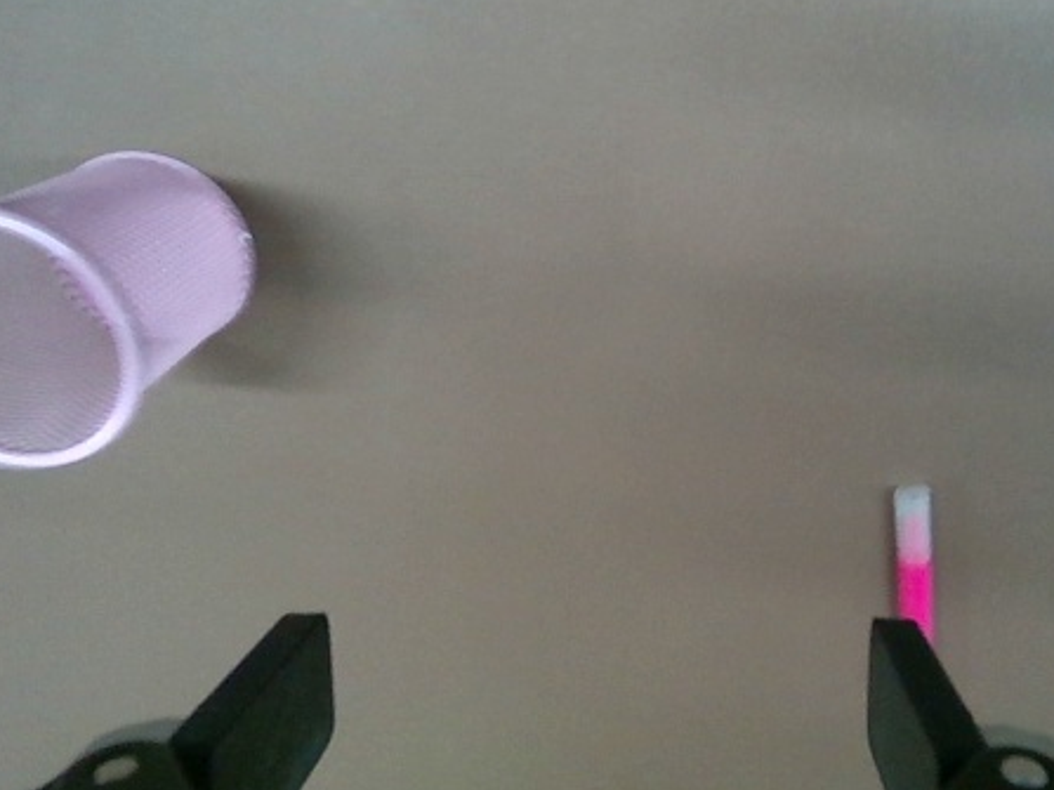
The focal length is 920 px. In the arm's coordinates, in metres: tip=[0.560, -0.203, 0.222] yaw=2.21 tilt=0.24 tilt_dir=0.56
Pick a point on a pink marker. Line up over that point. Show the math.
Pink marker: pixel (911, 501)
Where the gripper would land: (641, 301)
Error right in the image ~ 0.120 m
Error up in the image ~ -0.099 m
Image right, in the arm's axes = (cos(yaw), sin(yaw)) = (cos(2.21), sin(2.21)) = (-0.597, 0.803)
Image up, in the arm's axes = (-sin(yaw), cos(yaw)) = (-0.803, -0.597)
Move = error right * image right + error up * image up = 0.120 * (-0.597, 0.803) + (-0.099) * (-0.803, -0.597) = (0.008, 0.155) m
Goal = tip + move = (0.560, -0.203) + (0.008, 0.155) = (0.568, -0.048) m
Length of the move = sqrt(0.008**2 + 0.155**2) = 0.155 m
Lined up before moving (within 0.02 m)? 0.155 >= 0.02, so no
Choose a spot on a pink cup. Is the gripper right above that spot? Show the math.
Pink cup: pixel (50, 300)
Where the gripper would land: (641, 301)
Error right in the image ~ -0.237 m
Error up in the image ~ 0.011 m
Image right, in the arm's axes = (cos(yaw), sin(yaw)) = (cos(2.21), sin(2.21)) = (-0.597, 0.803)
Image up, in the arm's axes = (-sin(yaw), cos(yaw)) = (-0.803, -0.597)
Move = error right * image right + error up * image up = -0.237 * (-0.597, 0.803) + 0.011 * (-0.803, -0.597) = (0.133, -0.197) m
Goal = tip + move = (0.560, -0.203) + (0.133, -0.197) = (0.693, -0.400) m
Length of the move = sqrt(0.133**2 + (-0.197)**2) = 0.238 m
Lined up (within 0.02 m)? 0.238 >= 0.02, so no
